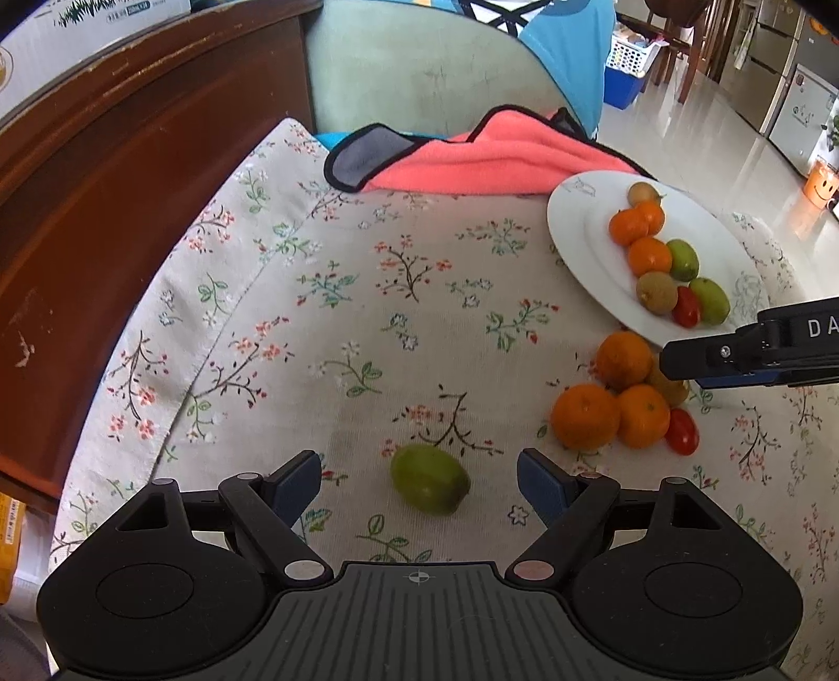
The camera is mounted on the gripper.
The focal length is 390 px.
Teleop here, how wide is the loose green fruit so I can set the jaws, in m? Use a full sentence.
The physical width of the loose green fruit comes out to 0.035 meters.
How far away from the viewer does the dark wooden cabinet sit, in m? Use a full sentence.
Looking through the camera, the dark wooden cabinet is about 0.148 meters away.
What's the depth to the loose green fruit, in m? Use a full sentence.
Seen from the camera, the loose green fruit lies at a depth of 0.154 meters.
